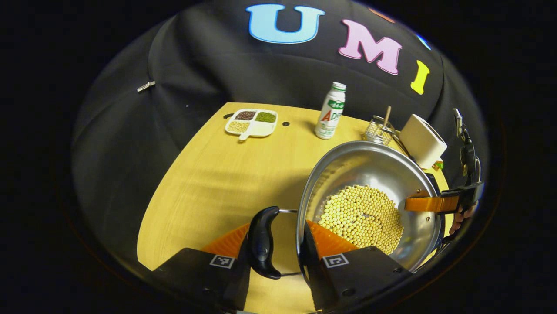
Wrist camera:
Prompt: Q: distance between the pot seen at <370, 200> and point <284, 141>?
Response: 29.7 centimetres

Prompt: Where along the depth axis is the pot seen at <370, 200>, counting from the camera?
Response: 20.0 centimetres

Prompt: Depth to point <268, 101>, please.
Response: 63.3 centimetres

